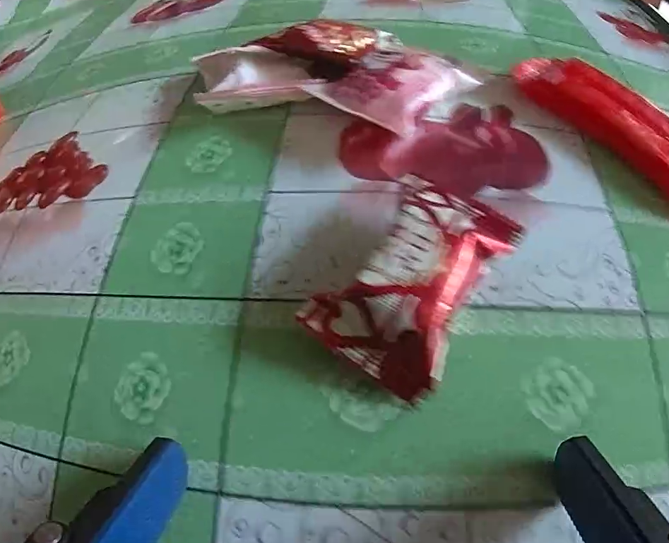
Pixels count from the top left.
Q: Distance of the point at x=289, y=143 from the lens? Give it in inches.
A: approximately 6.9 inches
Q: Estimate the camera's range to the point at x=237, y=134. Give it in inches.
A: approximately 7.1 inches
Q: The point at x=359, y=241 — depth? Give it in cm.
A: approximately 14.5 centimeters
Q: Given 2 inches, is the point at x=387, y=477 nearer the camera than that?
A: no
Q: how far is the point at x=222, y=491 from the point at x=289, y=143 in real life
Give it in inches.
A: approximately 5.2 inches
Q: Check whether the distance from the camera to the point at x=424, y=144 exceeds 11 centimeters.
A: yes
